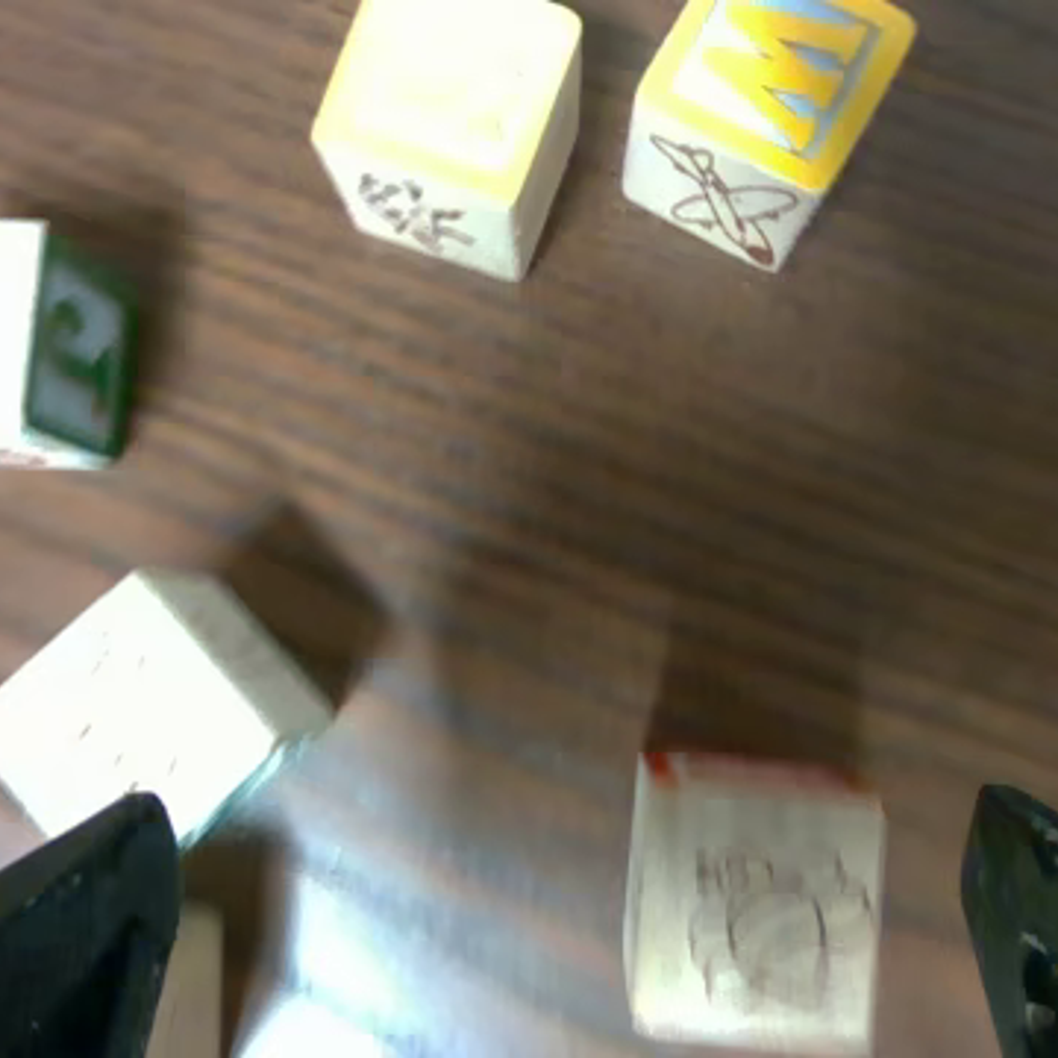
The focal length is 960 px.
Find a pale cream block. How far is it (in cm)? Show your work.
Position in the image: (759, 836)
Edge pixels: (627, 894), (879, 913)
Size in the image = √((879 − 627)² + (913 − 894)²) = 253 px
Actual size ≈ 3.2 cm
Distance = focal length × actual size / size in the image = 960 × 3.2 / 253 = 12.1 cm
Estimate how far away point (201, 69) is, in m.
0.162
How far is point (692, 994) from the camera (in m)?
0.119
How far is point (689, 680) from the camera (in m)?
0.152
